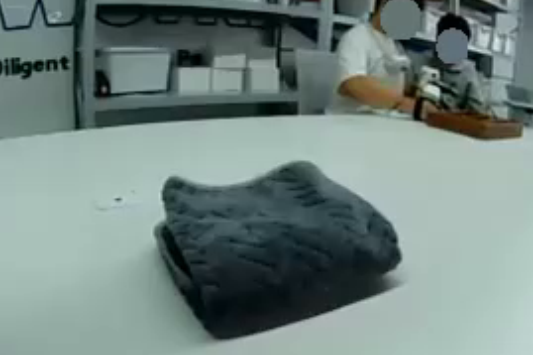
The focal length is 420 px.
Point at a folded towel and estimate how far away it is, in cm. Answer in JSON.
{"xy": [274, 242], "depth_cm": 32.5}
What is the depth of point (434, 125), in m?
1.398
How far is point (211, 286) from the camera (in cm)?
29.1
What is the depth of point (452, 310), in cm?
33.3
